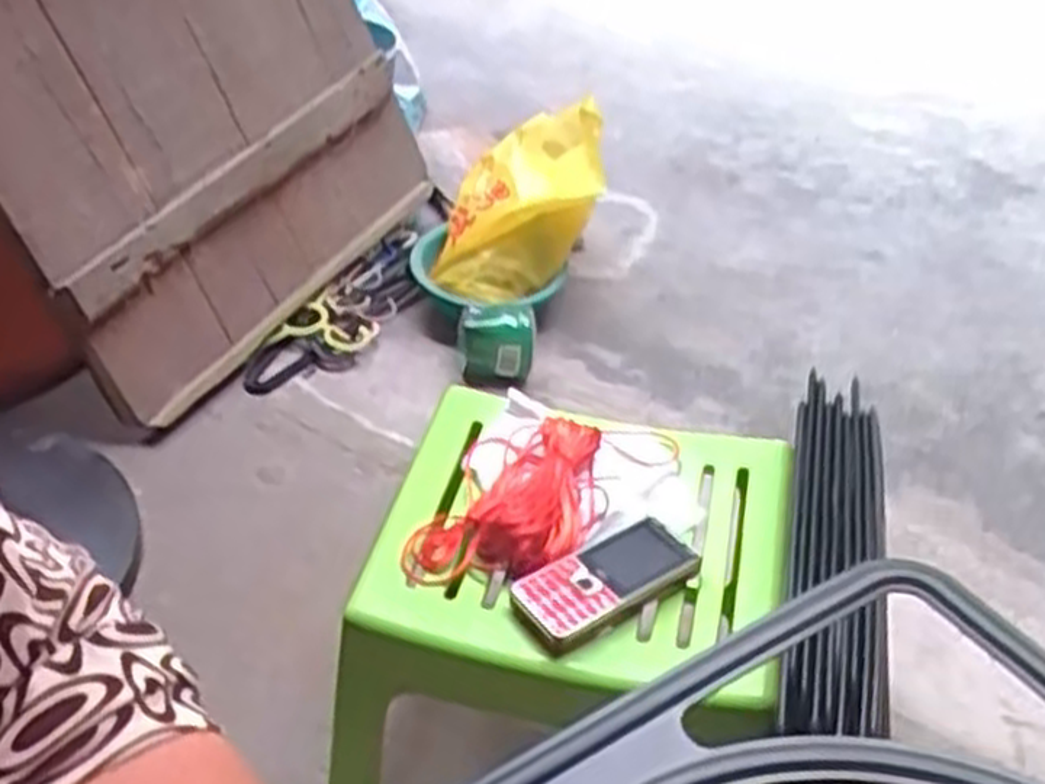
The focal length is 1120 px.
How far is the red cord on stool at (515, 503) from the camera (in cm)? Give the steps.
Opposite edges: (400, 558), (594, 482)
True span across the line of sight ≈ 15.1 cm
Span in the image = √((594 − 400)² + (558 − 482)²) = 208 px
Distance from the camera = focal length × true span / span in the image = 1120 × 15.1 / 208 = 81.3 cm
